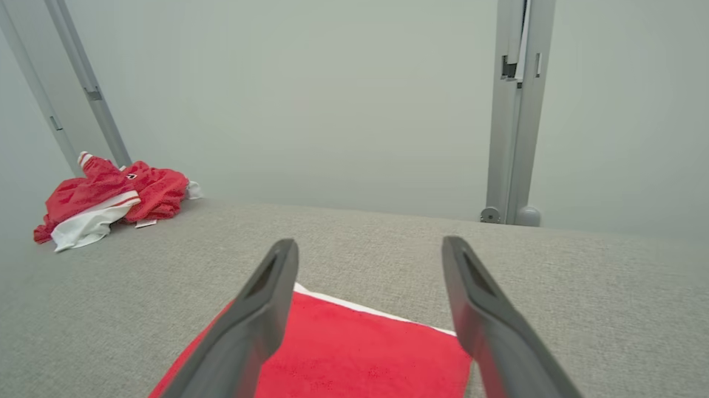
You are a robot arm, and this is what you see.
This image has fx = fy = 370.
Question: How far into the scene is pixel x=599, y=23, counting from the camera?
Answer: 20.2 inches

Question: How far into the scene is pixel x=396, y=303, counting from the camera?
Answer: 11.6 inches

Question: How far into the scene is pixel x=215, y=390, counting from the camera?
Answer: 2.4 inches

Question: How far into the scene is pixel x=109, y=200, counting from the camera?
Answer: 18.8 inches

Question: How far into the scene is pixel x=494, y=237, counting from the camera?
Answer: 15.1 inches

